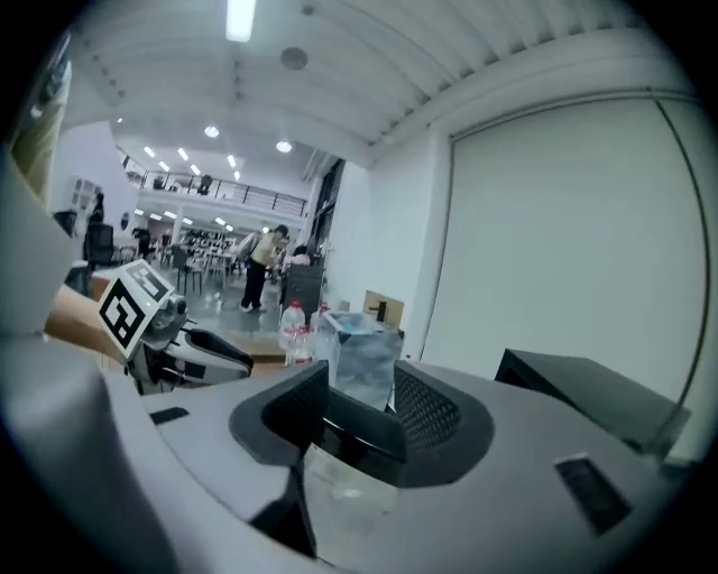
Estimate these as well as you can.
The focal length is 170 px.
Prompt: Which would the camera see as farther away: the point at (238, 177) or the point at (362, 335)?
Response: the point at (238, 177)

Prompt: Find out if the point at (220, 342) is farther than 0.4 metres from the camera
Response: no

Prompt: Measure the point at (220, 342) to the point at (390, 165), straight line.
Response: ~2.19 metres

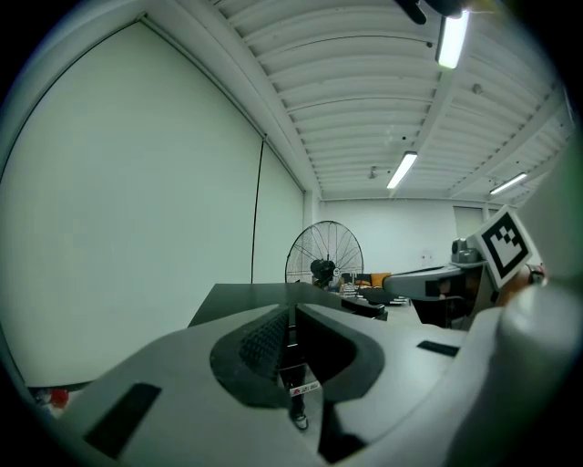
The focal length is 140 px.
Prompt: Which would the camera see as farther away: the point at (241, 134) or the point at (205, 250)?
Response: the point at (241, 134)

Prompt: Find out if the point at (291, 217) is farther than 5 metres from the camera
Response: no

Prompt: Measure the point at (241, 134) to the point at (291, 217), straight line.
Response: ~1.46 metres

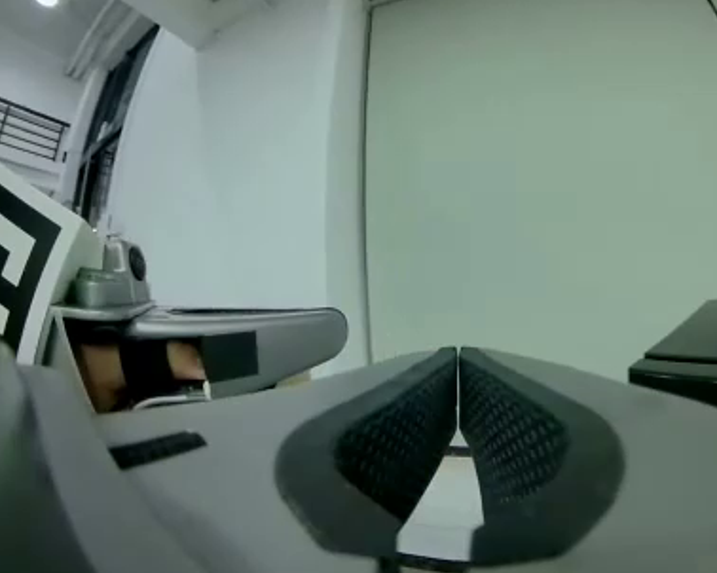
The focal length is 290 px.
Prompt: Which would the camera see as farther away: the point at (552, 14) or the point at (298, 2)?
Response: the point at (298, 2)

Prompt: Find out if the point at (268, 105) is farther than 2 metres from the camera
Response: no

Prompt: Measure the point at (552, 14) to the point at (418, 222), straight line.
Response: ~1.09 metres

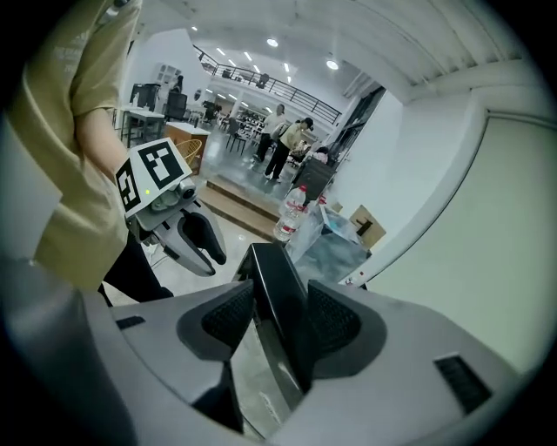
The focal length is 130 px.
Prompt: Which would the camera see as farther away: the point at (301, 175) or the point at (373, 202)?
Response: the point at (301, 175)

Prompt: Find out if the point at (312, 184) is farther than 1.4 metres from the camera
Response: yes

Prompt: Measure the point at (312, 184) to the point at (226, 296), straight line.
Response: ~2.34 metres

